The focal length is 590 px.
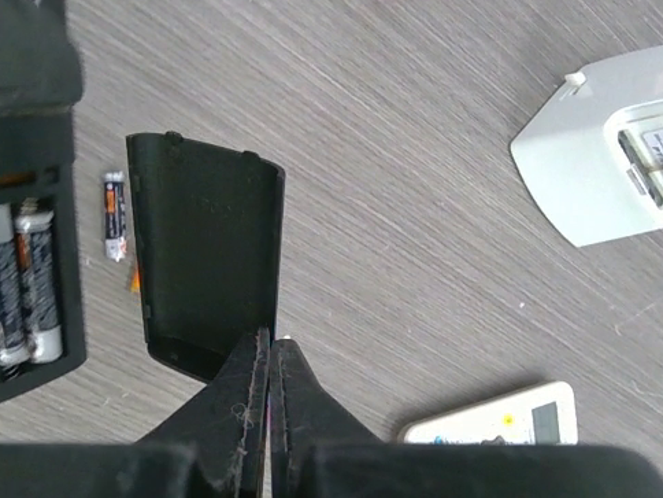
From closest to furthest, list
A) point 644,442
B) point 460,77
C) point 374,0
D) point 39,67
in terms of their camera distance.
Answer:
point 39,67
point 374,0
point 460,77
point 644,442

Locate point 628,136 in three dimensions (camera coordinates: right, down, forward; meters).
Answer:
(0.171, -0.064, 0.362)

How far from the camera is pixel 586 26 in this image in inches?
17.55

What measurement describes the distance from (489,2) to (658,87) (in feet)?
0.387

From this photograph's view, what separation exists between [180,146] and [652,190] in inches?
13.02

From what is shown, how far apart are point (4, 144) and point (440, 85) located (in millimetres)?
300

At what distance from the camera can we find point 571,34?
438 mm

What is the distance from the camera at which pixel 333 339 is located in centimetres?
34.3

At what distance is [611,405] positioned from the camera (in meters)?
0.449

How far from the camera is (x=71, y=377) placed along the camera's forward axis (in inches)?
10.84

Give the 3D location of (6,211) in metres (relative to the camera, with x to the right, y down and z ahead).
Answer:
(-0.077, -0.009, 0.135)

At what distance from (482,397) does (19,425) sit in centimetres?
27.8

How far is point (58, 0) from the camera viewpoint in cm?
13.6

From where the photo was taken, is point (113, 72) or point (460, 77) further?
point (460, 77)

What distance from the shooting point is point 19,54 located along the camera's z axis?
120 millimetres

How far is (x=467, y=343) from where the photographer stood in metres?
0.388

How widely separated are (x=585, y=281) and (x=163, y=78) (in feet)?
1.048

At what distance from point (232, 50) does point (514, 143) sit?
0.196 metres

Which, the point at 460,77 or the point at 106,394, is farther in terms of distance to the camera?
the point at 460,77

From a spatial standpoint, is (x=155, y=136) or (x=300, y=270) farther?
(x=300, y=270)

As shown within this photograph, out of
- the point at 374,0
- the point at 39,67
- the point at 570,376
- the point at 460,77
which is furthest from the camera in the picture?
the point at 570,376

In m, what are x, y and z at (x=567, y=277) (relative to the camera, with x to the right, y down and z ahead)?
(0.165, 0.021, 0.431)

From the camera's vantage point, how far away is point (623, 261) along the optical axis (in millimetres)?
458
